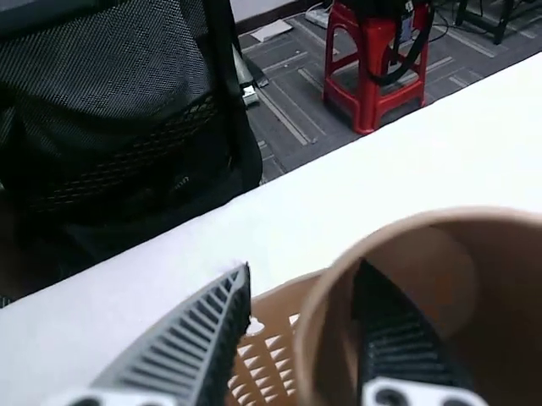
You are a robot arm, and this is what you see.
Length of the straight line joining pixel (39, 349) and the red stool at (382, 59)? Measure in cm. 131.7 centimetres.
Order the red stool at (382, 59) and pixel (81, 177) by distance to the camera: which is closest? Pixel (81, 177).
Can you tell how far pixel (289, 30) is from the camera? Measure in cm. 202.6 centimetres.
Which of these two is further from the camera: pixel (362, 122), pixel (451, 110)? Pixel (362, 122).
